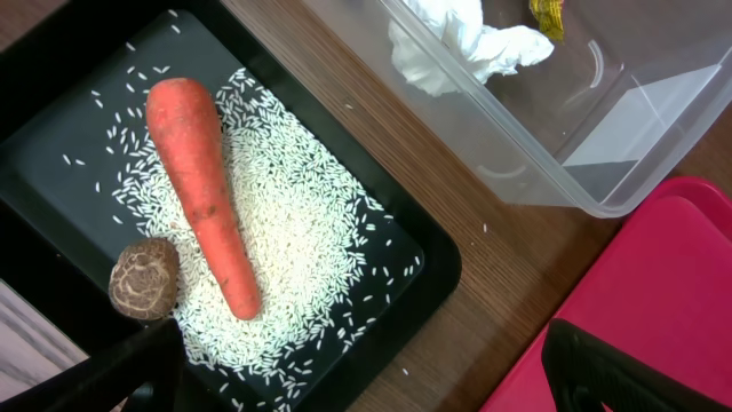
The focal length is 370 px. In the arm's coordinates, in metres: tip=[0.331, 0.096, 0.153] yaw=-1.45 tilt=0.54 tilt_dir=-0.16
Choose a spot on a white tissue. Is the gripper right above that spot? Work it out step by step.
White tissue: at (488, 49)
Spot straight below the gripper: (326, 270)
Offset right in the picture: about 0.100 m
Offset up in the picture: about 0.145 m
Picture right, in the arm's axes = (cos(yaw), sin(yaw)) = (cos(-1.45), sin(-1.45)) = (0.121, -0.993)
Picture up, in the arm's axes = (-sin(yaw), cos(yaw)) = (0.993, 0.121)
Move = offset right * picture right + offset up * picture up = 0.100 * (0.121, -0.993) + 0.145 * (0.993, 0.121) = (0.156, -0.082) m
Goal = tip + move = (0.331, 0.096) + (0.156, -0.082) = (0.487, 0.014) m
Length of the move = sqrt(0.156^2 + (-0.082)^2) = 0.176 m
Lined up (within 0.02 m)? 0.176 >= 0.02, so no
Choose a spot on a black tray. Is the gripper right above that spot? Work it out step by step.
Black tray: at (70, 222)
Spot straight below the gripper: (326, 270)
Offset right in the picture: about -0.159 m
Offset up in the picture: about 0.031 m
Picture right, in the arm's axes = (cos(yaw), sin(yaw)) = (cos(-1.45), sin(-1.45)) = (0.121, -0.993)
Picture up, in the arm's axes = (-sin(yaw), cos(yaw)) = (0.993, 0.121)
Move = offset right * picture right + offset up * picture up = -0.159 * (0.121, -0.993) + 0.031 * (0.993, 0.121) = (0.012, 0.162) m
Goal = tip + move = (0.331, 0.096) + (0.012, 0.162) = (0.343, 0.258) m
Length of the move = sqrt(0.012^2 + 0.162^2) = 0.162 m
Lined up (within 0.02 m)? 0.162 >= 0.02, so no
